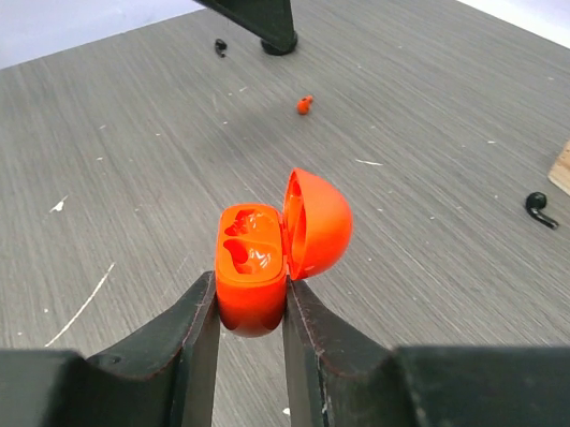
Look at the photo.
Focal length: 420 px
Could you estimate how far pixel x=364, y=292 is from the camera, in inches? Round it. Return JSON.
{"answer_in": 12}

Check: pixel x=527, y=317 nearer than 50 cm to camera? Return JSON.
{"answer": true}

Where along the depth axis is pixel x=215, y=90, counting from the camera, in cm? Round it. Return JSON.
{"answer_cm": 50}

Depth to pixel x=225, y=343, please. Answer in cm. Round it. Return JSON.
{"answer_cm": 28}

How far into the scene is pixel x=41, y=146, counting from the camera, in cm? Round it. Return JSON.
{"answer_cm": 44}

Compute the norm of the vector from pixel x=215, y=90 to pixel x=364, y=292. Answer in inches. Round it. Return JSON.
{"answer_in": 12}

